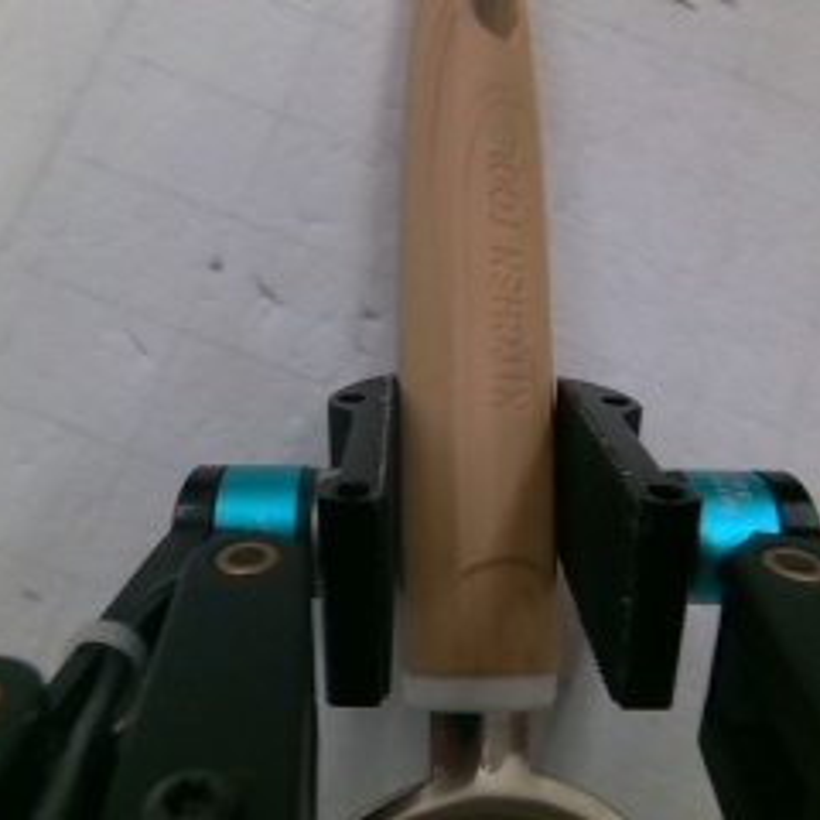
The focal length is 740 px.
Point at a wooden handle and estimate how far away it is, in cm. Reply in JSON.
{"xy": [473, 326], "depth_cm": 9.1}
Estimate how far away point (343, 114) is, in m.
0.123
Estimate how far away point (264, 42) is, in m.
0.124
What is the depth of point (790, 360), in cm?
12.2
